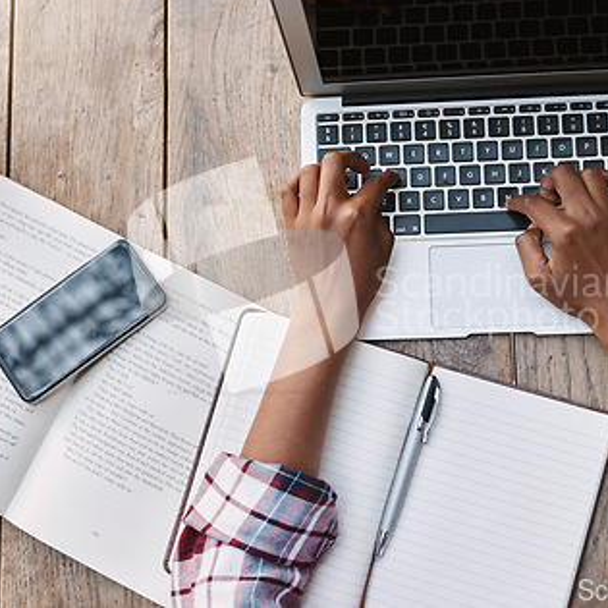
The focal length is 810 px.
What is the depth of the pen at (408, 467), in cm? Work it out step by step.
Edge pixels: (437, 377), (374, 560)
Real span across the view ~ 16.5 cm
Span in the image = sqrt((437 - 374)**2 + (560 - 377)**2) = 194 px
Distance from the camera = focal length * real span / span in the image = 810 * 16.5 / 194 = 68.9 cm
